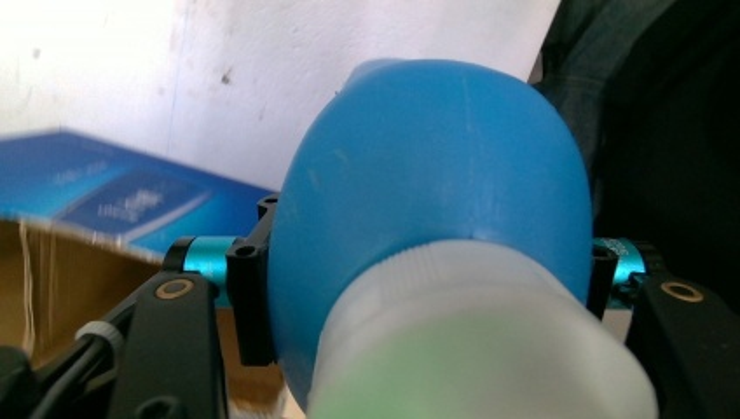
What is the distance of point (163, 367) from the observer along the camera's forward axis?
2.47 inches

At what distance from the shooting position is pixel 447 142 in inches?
3.06

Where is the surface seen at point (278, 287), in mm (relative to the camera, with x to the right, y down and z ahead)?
(-21, 18, 87)

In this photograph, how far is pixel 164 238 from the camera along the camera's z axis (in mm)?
222

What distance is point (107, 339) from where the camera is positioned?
78 millimetres

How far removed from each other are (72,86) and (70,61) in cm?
2.0

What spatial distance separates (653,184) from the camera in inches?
14.04

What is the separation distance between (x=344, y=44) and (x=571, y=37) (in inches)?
10.94

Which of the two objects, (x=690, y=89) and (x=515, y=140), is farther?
(x=690, y=89)

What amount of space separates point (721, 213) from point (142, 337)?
16.44 inches

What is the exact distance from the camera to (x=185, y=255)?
0.100 metres

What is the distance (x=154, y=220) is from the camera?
236mm

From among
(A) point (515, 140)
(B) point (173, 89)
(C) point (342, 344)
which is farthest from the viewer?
(B) point (173, 89)

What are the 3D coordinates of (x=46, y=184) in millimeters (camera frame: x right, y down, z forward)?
(-200, -16, 232)

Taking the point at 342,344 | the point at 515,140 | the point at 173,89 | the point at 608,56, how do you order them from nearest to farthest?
the point at 342,344, the point at 515,140, the point at 173,89, the point at 608,56

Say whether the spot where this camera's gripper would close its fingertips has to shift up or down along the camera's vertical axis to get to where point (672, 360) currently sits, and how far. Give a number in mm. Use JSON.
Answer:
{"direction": "down", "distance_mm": 20}

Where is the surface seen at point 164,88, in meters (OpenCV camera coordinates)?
(-0.179, -0.106, 0.329)

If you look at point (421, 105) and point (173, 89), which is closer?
point (421, 105)

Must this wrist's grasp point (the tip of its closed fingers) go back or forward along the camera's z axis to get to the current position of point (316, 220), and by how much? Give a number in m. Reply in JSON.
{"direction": "back", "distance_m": 0.032}

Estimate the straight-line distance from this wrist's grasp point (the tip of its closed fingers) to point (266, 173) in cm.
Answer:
26.9

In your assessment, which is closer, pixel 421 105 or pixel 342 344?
pixel 342 344

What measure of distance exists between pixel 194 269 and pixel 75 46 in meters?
0.332

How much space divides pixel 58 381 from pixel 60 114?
0.360 m

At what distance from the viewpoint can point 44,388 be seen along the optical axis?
0.068m

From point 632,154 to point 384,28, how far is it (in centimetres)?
27.1

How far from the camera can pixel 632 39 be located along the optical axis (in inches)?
14.70

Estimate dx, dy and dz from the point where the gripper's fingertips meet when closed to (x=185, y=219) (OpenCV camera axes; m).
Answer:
(-0.133, -0.001, 0.139)
